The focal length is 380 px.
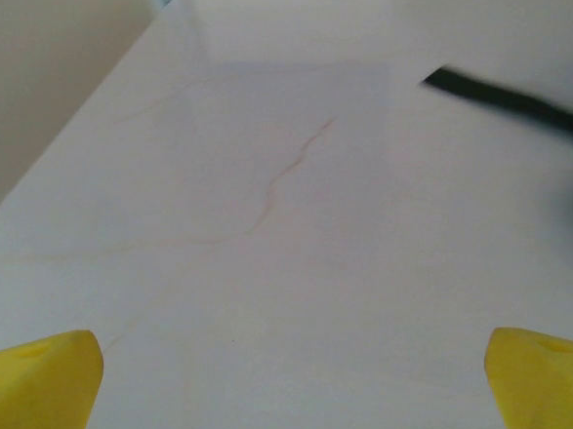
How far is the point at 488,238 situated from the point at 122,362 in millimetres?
185

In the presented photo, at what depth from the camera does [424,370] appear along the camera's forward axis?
6.22 inches

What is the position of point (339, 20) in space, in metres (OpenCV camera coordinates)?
(0.047, -0.174, 0.339)

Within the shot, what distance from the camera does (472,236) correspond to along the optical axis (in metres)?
0.19

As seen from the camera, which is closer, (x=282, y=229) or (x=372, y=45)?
(x=282, y=229)

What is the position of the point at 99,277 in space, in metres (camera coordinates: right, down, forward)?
(-0.103, 0.034, 0.209)

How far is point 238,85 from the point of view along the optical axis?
300 mm

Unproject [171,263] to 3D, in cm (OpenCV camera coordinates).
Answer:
(-6.2, 2.7, 20.8)

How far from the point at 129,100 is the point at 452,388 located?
29.8 centimetres

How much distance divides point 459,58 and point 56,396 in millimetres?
306

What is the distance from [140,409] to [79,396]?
3.51 inches

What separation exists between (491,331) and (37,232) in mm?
256

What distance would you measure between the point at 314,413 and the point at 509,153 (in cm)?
17.6

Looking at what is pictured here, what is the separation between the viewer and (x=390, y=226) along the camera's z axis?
202mm

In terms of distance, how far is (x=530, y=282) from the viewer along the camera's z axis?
0.567 ft

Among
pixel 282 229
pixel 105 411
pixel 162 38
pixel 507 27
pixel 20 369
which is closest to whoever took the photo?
pixel 20 369

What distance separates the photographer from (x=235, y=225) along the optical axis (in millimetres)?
217

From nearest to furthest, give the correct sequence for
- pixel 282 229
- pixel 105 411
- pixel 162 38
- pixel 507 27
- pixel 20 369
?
pixel 20 369
pixel 105 411
pixel 282 229
pixel 507 27
pixel 162 38

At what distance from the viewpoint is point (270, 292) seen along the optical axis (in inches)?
7.44

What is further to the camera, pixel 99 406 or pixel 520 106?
pixel 520 106

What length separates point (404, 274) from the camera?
184 millimetres

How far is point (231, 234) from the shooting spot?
0.702ft
